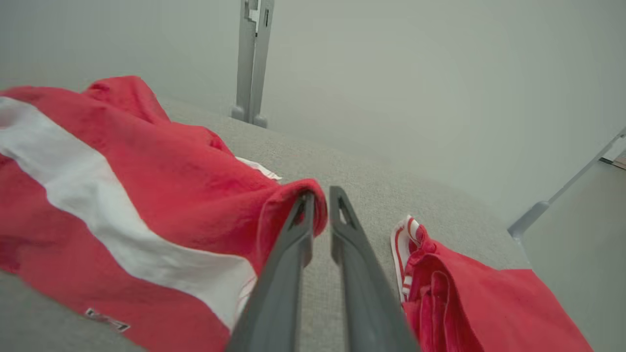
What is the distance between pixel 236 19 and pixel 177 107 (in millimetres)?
332

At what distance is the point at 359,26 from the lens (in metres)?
0.54

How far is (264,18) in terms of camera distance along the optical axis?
56.3cm

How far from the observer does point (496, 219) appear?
0.38 meters

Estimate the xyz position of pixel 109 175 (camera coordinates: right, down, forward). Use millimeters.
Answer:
(-152, 1, 178)

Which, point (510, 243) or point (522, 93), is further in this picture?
point (522, 93)

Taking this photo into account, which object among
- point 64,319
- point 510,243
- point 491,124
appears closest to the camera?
point 64,319

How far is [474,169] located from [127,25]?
41.04 inches

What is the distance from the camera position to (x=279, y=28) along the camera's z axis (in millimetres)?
570

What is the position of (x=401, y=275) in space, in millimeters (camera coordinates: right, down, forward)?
(86, 97, 230)

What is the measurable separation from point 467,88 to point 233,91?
614 millimetres

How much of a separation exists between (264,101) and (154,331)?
61.4cm

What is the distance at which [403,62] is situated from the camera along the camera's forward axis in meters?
0.57

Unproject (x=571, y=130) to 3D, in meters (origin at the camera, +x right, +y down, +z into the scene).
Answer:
(0.666, -0.114, 0.589)

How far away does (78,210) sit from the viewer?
16.8 centimetres

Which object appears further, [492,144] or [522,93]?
[492,144]

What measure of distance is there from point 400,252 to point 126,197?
248 mm

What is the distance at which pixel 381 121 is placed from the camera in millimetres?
661

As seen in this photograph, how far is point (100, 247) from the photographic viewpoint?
16.1cm

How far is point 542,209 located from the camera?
72.5cm

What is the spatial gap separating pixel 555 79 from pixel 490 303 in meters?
0.65

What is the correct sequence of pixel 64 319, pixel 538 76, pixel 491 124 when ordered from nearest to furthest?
pixel 64 319 < pixel 538 76 < pixel 491 124

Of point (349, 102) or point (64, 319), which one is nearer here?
point (64, 319)
